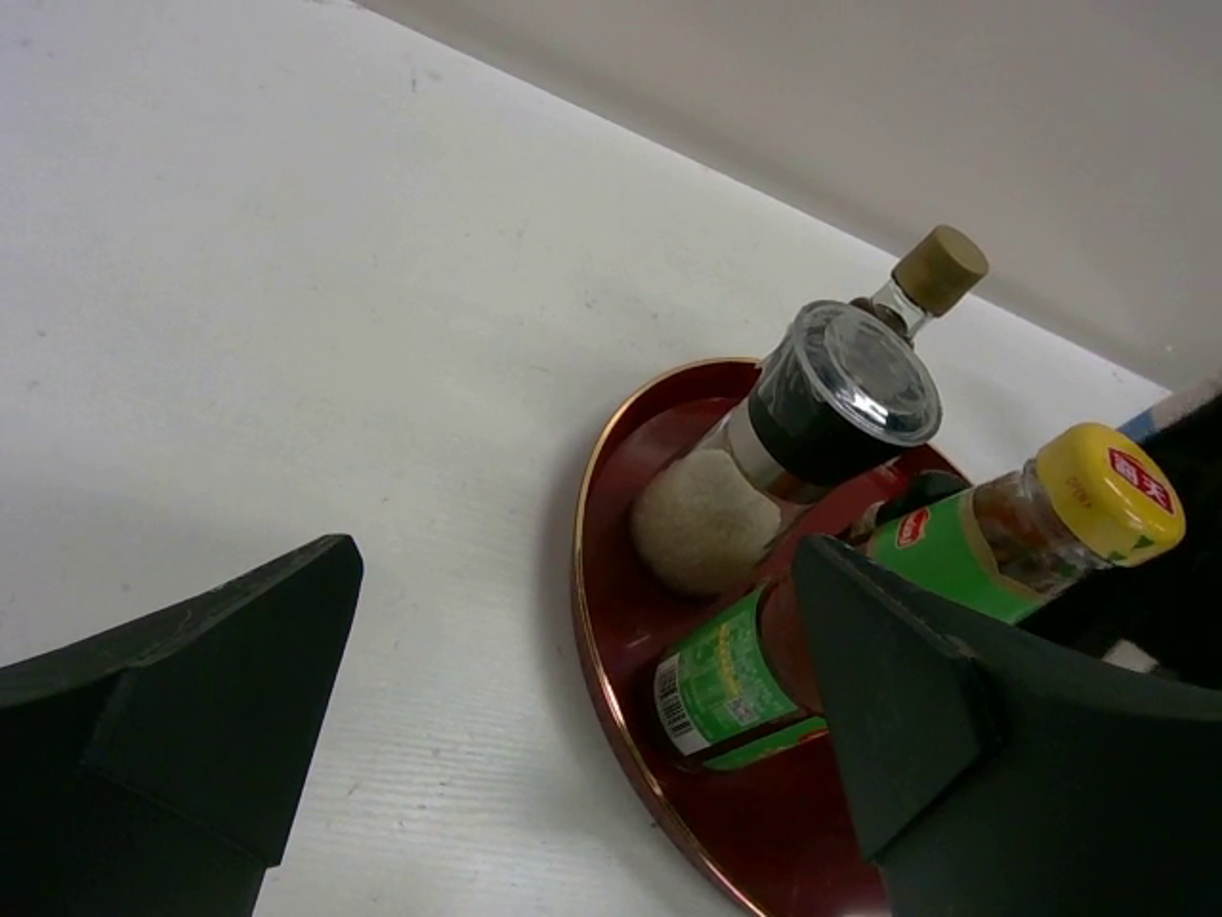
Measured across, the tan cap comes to 3.4 cm.
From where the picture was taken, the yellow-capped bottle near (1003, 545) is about 17.4 cm away.
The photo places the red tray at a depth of 29.3 cm.
